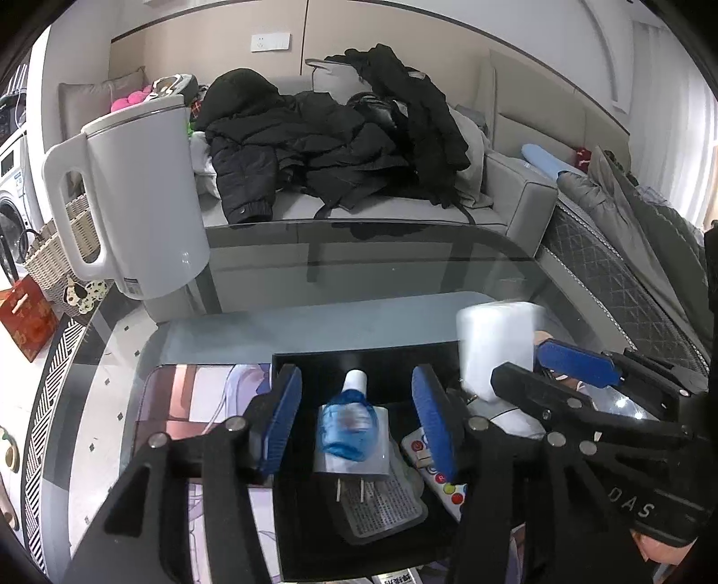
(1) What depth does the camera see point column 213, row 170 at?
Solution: 65.0 cm
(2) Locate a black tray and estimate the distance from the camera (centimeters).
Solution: column 314, row 364, 14.9 cm
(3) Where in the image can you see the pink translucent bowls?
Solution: no pink translucent bowls in view
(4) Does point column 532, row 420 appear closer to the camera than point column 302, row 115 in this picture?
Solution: yes
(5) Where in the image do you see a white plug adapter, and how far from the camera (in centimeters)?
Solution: column 355, row 465, 12.6 cm
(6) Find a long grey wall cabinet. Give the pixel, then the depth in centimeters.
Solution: not in the image
